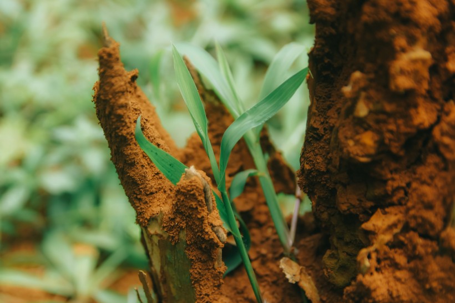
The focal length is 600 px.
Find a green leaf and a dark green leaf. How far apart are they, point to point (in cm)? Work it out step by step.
Green leaf: at (195, 106), depth: about 38.1 cm
Dark green leaf: at (257, 116), depth: about 39.1 cm
Gap in the image plane: about 4.1 cm
Depth gap = 39.1 - 38.1 = 1.0 cm
Straight-line distance = sqrt(gap in the image plane^2 + depth gap^2) = sqrt(4.1^2 + 1.0^2) = 4.2 cm
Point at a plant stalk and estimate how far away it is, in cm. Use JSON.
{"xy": [271, 195], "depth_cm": 43.3}
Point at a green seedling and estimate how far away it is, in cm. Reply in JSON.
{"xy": [236, 110], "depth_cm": 44.4}
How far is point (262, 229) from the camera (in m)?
0.463
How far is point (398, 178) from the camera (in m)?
0.354
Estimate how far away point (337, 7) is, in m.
0.361
